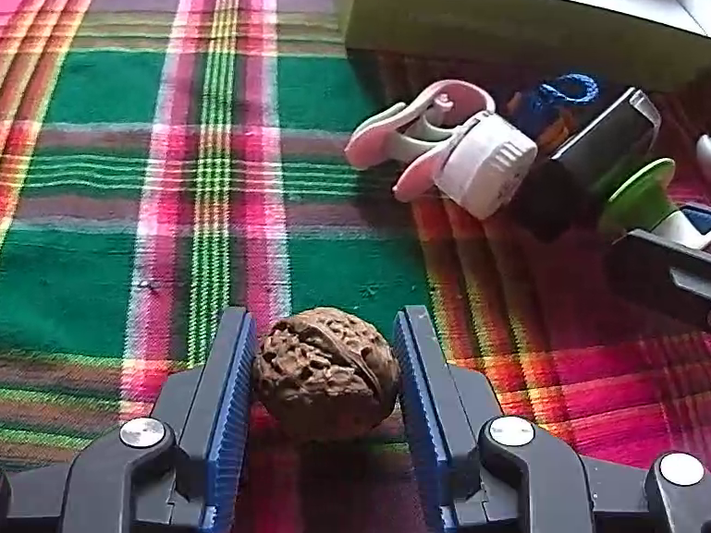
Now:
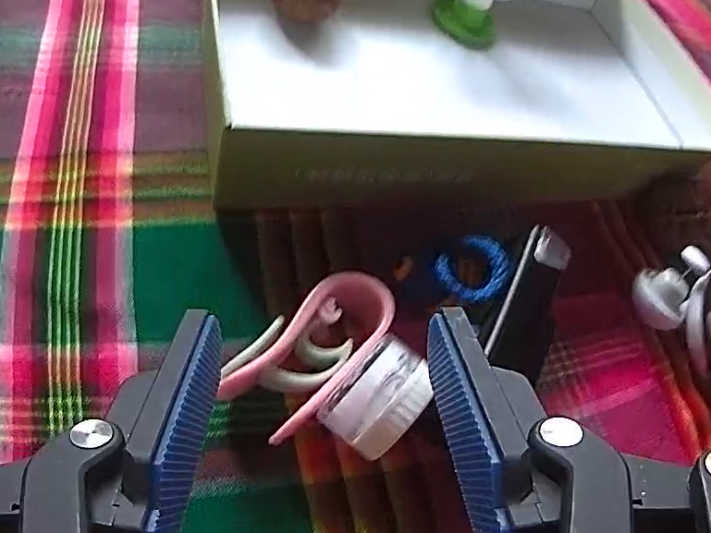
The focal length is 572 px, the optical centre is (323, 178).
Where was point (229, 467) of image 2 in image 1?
[356, 220]
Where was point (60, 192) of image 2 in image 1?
[215, 32]
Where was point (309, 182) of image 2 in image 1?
[422, 25]
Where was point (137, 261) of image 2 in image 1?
[281, 77]
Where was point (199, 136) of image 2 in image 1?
[330, 5]
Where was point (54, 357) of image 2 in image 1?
[206, 133]
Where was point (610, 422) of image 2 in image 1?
hidden
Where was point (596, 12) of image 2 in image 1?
out of view
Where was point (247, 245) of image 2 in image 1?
[371, 75]
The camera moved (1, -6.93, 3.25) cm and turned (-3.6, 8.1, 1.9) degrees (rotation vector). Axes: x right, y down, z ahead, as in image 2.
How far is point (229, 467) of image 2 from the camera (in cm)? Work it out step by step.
Match in image 1: (356, 220)
Lens distortion: too large to triangulate
Depth ≈ 12.6 cm
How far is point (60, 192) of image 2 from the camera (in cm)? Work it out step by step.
Match in image 1: (215, 32)
Lens distortion: too large to triangulate
Depth ≈ 16.1 cm
